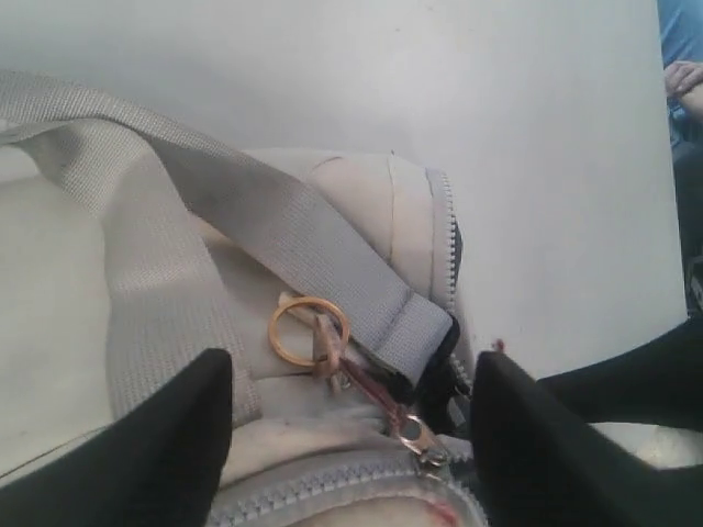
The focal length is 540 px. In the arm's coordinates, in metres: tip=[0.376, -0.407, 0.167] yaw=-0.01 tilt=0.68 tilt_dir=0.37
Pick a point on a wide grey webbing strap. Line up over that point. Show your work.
Wide grey webbing strap: pixel (275, 216)
Where the gripper would land: (151, 278)
Error right in the picture ~ 0.036 m
Error up in the picture ~ 0.028 m
Picture right, in the arm's axes = (cos(yaw), sin(yaw)) = (cos(-0.01), sin(-0.01)) = (1.000, -0.010)
Picture up, in the arm's axes = (-sin(yaw), cos(yaw)) = (0.010, 1.000)
Move = error right * picture right + error up * picture up = 0.036 * (1.000, -0.010) + 0.028 * (0.010, 1.000) = (0.036, 0.028) m
Goal = tip + move = (0.376, -0.407) + (0.036, 0.028) = (0.412, -0.379) m
Distance to move = sqrt(0.036**2 + 0.028**2) = 0.046 m
Lined up to begin with (within 0.02 m)? 0.046 >= 0.02, so no
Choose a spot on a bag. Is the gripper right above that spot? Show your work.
Bag: pixel (155, 242)
Where the gripper would land: (151, 278)
Error right in the picture ~ -0.010 m
Error up in the picture ~ 0.021 m
Picture right, in the arm's axes = (cos(yaw), sin(yaw)) = (cos(-0.01), sin(-0.01)) = (1.000, -0.010)
Picture up, in the arm's axes = (-sin(yaw), cos(yaw)) = (0.010, 1.000)
Move = error right * picture right + error up * picture up = -0.010 * (1.000, -0.010) + 0.021 * (0.010, 1.000) = (-0.010, 0.021) m
Goal = tip + move = (0.376, -0.407) + (-0.010, 0.021) = (0.366, -0.386) m
Distance to move = sqrt((-0.010)**2 + 0.021**2) = 0.023 m
Lined up (within 0.02 m)? 0.023 >= 0.02, so no
